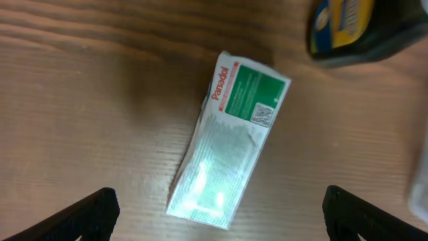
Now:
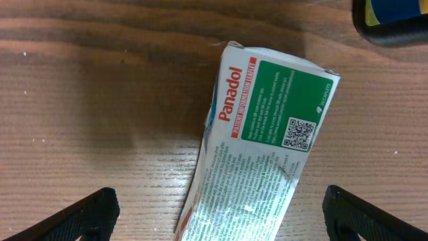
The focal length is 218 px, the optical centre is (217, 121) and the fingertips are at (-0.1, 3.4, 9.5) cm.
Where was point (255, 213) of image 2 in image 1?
[231, 167]
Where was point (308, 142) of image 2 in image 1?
[268, 121]
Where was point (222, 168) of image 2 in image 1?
[211, 131]
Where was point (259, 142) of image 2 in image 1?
[236, 116]
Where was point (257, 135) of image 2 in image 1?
[235, 111]
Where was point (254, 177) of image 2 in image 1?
[231, 139]
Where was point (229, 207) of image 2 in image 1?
[213, 159]
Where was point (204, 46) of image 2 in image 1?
[204, 55]
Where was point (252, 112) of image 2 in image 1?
[233, 96]
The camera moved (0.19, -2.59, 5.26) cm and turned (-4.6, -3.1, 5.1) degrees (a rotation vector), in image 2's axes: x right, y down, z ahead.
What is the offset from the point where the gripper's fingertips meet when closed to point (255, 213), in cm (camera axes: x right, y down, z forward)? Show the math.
Same point in image 1: (231, 167)
Lens distortion: small
Without the rotation = (231, 167) rotated by (4.6, 3.1, -5.1) degrees = (246, 147)
Disparity in y = 147 − 213 = -66 px
Pixels from centre = 147 − 121 = 26 px
Depth = (focal length × move down − pixels from centre × move ahead) ÷ disparity = (218 × (-2.59) − 26 × 5.26) ÷ (-66) = (-564.62 − 136.76) ÷ (-66) = -701.38 ÷ (-66) = 10.6 cm
Right of the camera = (x − centre x) × depth ÷ focal length = (255 − 217) × 10.6 ÷ 218 = 1.8 cm
Down from the camera = (y − centre y) × depth ÷ focal length = (213 − 121) × 10.6 ÷ 218 = 4.5 cm
From the fingertips = (right, down, depth) − fingertips = (1.8, 4.5, 10.6) − (-0.1, 3.4, 9.5) = (1.9, 1.1, 1.1) cm
Between the fingers? maybe
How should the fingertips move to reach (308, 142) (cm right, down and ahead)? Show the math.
Same point in image 1: (268, 121)
Lens distortion: small
Without the rotation = (268, 121) rotated by (4.6, 3.1, -5.1) degrees = (280, 98)
Disparity in y = 98 − 142 = -44 px
Pixels from centre = 98 − 121 = -23 px
Depth = (focal length × move down − pixels from centre × move ahead) ÷ disparity = (218 × (-2.59) − (-23) × 5.26) ÷ (-44) = (-564.62 − (-120.98)) ÷ (-44) = -443.64 ÷ (-44) = 10.1 cm
Right of the camera = (x − centre x) × depth ÷ focal length = (308 − 217) × 10.1 ÷ 218 = 4.2 cm
Down from the camera = (y − centre y) × depth ÷ focal length = (142 − 121) × 10.1 ÷ 218 = 1.0 cm
From the fingertips = (right, down, depth) − fingertips = (4.2, 1.0, 10.1) − (-0.1, 3.4, 9.5) = (4.3, -2.4, 0.6) cm
Between the fingers? no
